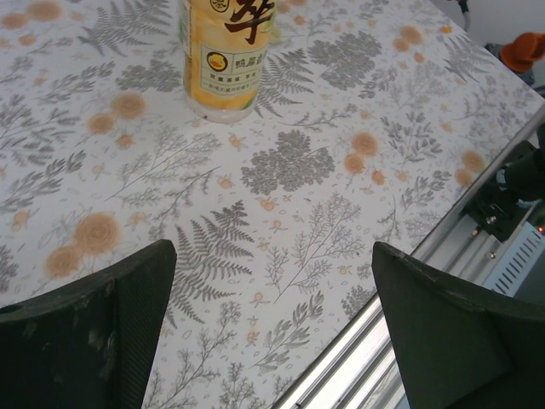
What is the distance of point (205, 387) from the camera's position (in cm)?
32.3

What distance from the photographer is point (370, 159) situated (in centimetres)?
47.3

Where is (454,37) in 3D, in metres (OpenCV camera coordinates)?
(0.353, -0.319, 0.629)

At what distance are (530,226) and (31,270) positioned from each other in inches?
25.29

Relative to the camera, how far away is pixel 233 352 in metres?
0.34

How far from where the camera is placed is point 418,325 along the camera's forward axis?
10.4 centimetres

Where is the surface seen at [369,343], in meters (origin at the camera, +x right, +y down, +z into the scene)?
(0.112, 0.156, 0.372)

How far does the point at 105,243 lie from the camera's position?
356 mm

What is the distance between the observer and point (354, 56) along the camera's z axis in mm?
551

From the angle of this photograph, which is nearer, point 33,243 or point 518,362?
point 518,362

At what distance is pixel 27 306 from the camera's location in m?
0.08

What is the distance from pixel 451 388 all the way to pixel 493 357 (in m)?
0.02

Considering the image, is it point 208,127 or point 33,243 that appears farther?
point 208,127

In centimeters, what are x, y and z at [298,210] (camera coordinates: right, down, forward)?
(3.7, 0.6, 41.9)

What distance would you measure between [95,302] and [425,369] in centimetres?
9.8

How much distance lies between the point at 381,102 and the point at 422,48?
177 millimetres

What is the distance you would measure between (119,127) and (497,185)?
53.2 cm

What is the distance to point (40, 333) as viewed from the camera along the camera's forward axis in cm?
6.9

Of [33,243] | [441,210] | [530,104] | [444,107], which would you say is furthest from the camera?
[530,104]

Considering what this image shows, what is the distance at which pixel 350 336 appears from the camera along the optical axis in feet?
1.22

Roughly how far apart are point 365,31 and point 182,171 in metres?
0.42

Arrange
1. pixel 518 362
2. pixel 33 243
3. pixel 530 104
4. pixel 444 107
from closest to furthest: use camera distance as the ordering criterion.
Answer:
1. pixel 518 362
2. pixel 33 243
3. pixel 444 107
4. pixel 530 104

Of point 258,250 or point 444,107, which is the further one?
point 444,107
